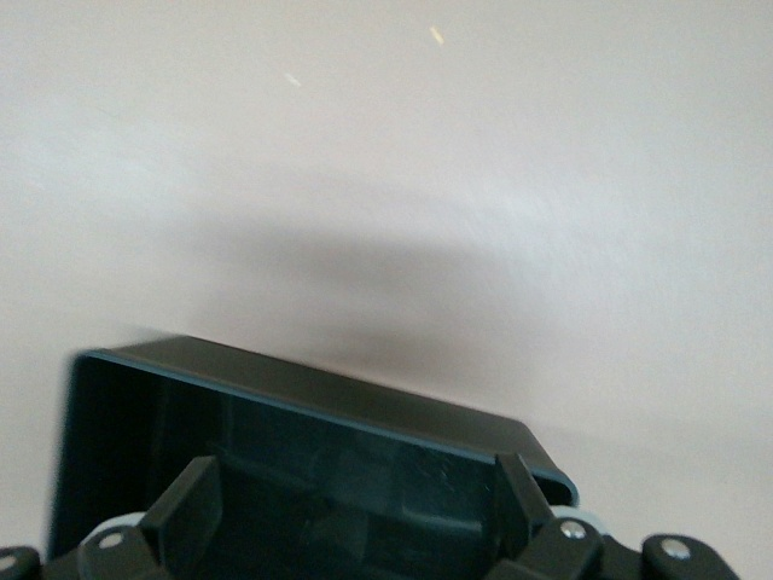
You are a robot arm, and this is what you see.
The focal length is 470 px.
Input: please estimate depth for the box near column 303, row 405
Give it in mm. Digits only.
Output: 265
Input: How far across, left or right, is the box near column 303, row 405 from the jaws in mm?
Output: left by 37
